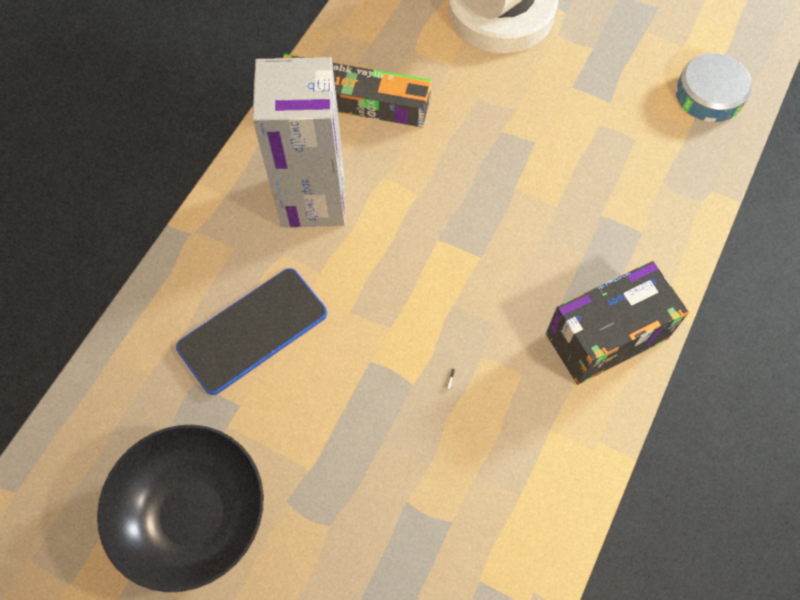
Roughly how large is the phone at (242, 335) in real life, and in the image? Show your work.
Actual span ~ 15.5 cm
Opposite edges: (192, 371), (310, 289)
Apparent span = sqrt((310 - 192)**2 + (371 - 289)**2) = 144 px
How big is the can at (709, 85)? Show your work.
Actual span ~ 8.3 cm
Opposite edges: (681, 72), (744, 103)
Apparent span = sqrt((744 - 681)**2 + (103 - 72)**2) = 70 px
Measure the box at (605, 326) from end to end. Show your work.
Actual span ~ 13.5 cm
Opposite edges: (556, 351), (674, 292)
Apparent span = sqrt((674 - 556)**2 + (351 - 292)**2) = 132 px
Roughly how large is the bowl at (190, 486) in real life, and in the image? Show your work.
Actual span ~ 15.7 cm
Opposite edges: (141, 586), (219, 430)
Apparent span = sqrt((219 - 141)**2 + (586 - 430)**2) = 174 px
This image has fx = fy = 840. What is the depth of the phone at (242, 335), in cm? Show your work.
Distance from the camera = focal length * actual span / apparent span = 840 * 15.5 / 144 = 90.4 cm
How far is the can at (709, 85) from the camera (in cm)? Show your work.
Distance from the camera = focal length * actual span / apparent span = 840 * 8.3 / 70 = 99.6 cm
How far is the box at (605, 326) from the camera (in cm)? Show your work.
Distance from the camera = focal length * actual span / apparent span = 840 * 13.5 / 132 = 85.9 cm
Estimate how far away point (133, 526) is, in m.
0.825
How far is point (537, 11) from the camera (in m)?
1.067
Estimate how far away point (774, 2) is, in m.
1.118
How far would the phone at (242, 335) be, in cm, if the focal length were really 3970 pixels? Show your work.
Distance from the camera = focal length * actual span / apparent span = 3970 * 15.5 / 144 = 427.3 cm
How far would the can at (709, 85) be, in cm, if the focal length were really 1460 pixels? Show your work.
Distance from the camera = focal length * actual span / apparent span = 1460 * 8.3 / 70 = 173.1 cm
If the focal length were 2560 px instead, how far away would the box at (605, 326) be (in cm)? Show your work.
Distance from the camera = focal length * actual span / apparent span = 2560 * 13.5 / 132 = 261.8 cm
